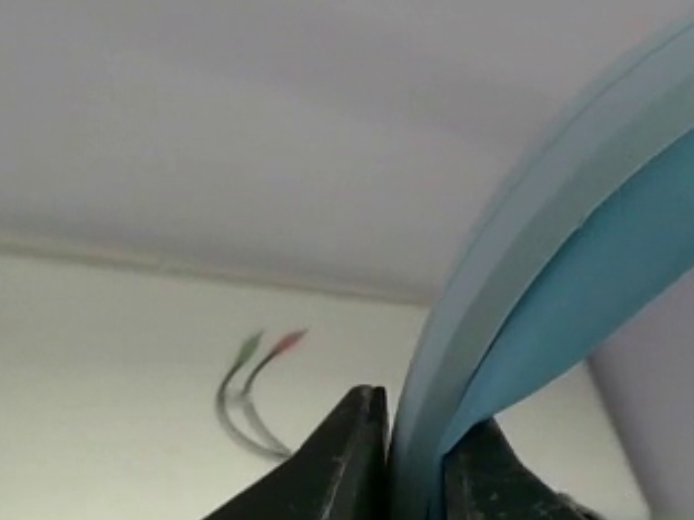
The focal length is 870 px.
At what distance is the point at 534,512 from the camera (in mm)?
86

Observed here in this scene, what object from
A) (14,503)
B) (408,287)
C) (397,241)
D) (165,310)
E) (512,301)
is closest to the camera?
(512,301)

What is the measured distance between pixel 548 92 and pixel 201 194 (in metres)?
0.31

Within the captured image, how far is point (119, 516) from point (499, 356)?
0.58 meters

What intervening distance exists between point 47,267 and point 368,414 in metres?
0.67

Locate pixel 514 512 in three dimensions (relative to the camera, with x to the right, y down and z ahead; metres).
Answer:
(0.017, 0.026, 0.087)

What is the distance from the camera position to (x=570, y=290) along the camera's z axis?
0.377ft

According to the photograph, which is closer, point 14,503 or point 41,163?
point 14,503

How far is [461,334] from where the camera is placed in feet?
0.36

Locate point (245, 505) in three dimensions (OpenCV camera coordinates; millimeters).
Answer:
(-11, 26, 93)

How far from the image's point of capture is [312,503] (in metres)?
0.09

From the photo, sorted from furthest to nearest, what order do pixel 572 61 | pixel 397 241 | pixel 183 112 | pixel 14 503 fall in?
pixel 397 241, pixel 572 61, pixel 183 112, pixel 14 503

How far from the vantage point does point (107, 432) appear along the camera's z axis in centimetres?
67.5

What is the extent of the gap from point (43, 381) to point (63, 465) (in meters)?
0.07

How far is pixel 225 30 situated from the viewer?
62.7 centimetres

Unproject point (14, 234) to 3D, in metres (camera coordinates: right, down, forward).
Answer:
(-0.266, -0.019, 0.740)

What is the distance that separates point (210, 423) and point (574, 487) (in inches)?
16.18

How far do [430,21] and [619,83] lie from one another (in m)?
0.57

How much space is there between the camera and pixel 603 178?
105 mm

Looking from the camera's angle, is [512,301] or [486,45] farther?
[486,45]

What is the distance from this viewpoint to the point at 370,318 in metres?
0.90

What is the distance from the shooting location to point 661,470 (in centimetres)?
96.0

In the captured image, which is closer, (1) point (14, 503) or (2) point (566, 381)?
(1) point (14, 503)
